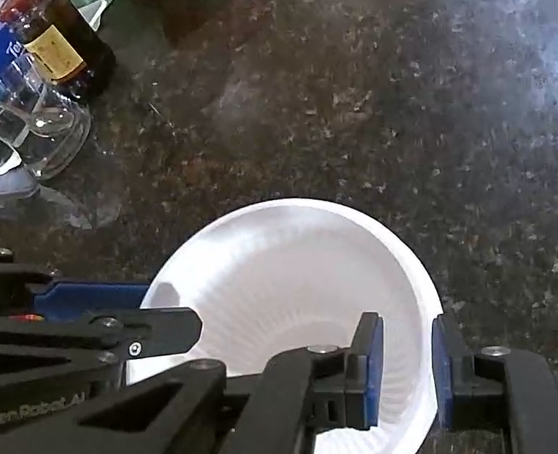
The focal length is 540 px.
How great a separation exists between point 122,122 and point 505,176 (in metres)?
0.33

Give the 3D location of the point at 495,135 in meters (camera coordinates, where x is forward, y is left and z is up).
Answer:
(0.278, -0.118, 0.050)

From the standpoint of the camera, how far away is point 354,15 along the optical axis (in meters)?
0.39

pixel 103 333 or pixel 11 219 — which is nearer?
pixel 103 333

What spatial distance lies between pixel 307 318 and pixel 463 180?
0.396 feet

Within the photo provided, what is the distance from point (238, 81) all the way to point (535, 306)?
28.0cm

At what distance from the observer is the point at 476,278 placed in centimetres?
24.5

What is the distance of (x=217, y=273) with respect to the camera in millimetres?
216

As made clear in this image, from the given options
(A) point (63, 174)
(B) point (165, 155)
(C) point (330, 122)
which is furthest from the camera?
(A) point (63, 174)

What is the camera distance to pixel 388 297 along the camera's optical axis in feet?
0.61

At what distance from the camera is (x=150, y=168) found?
40.6 cm

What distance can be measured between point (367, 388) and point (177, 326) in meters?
0.12

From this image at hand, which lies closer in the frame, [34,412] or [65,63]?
[34,412]

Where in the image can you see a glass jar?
(44, 123)

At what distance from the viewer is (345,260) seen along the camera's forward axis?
0.656 ft

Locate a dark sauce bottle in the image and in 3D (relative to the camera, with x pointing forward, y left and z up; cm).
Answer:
[58, 36], at (45.8, 21.4, 16.9)

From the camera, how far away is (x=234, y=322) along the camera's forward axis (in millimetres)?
218

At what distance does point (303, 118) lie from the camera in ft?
1.16

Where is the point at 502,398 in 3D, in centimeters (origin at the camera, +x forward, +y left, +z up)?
(8.4, -3.7, -3.0)
